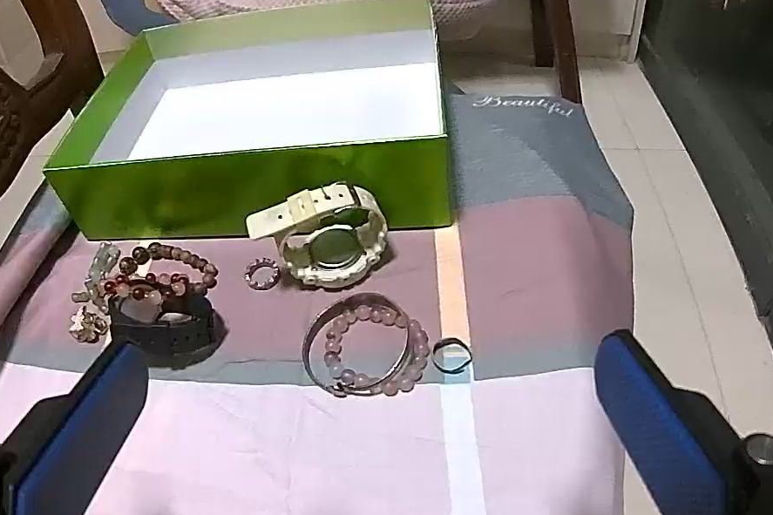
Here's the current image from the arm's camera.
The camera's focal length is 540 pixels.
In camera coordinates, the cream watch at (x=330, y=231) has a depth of 297 millimetres.
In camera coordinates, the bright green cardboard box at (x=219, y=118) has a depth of 460 millimetres.
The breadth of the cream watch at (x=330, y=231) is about 62 millimetres.
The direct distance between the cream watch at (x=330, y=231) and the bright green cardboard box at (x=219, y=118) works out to 216 millimetres.
